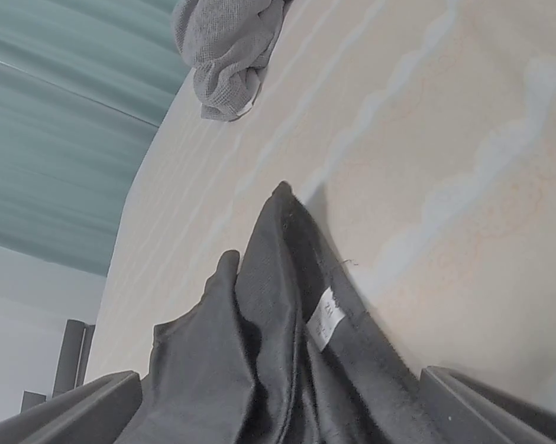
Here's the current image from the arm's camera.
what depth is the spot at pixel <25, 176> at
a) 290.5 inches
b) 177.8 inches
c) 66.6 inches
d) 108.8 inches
c
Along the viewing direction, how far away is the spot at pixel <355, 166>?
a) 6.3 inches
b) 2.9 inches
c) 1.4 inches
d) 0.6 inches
a
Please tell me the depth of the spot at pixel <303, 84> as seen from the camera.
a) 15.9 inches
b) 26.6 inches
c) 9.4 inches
c
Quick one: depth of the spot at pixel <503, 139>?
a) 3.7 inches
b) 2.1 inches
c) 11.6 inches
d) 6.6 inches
a
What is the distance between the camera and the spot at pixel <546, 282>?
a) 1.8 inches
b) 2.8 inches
b
